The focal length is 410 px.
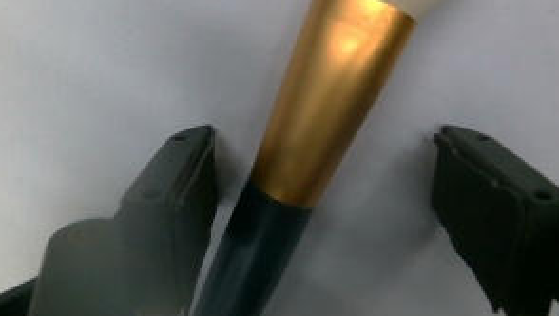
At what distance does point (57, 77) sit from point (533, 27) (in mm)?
118

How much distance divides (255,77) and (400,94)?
36 mm

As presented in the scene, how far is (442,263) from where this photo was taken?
0.113 m

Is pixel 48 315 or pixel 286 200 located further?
pixel 286 200

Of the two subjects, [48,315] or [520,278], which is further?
[520,278]

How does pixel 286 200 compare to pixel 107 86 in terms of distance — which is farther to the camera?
pixel 107 86

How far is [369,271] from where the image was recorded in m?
0.114

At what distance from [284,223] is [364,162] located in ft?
0.114

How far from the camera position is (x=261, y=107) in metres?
0.104

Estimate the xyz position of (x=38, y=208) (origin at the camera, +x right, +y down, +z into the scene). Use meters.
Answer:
(-0.065, 0.013, 0.113)

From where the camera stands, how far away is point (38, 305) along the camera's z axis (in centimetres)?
5.0

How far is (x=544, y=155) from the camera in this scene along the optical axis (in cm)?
10.4

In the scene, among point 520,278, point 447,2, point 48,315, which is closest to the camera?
point 48,315

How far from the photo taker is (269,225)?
81 millimetres

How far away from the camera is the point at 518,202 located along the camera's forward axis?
6.7 cm

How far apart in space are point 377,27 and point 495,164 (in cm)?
3.3

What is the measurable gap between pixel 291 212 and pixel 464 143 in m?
0.037

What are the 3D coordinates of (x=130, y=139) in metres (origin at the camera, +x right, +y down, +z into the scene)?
(-0.038, -0.005, 0.107)

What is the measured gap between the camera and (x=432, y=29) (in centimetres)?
9.8

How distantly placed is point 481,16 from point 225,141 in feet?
0.231

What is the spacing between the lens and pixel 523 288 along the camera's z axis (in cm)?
7.0

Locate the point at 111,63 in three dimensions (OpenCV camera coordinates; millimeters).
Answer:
(-42, -24, 102)

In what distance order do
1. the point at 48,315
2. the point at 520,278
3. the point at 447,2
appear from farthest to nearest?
the point at 447,2
the point at 520,278
the point at 48,315
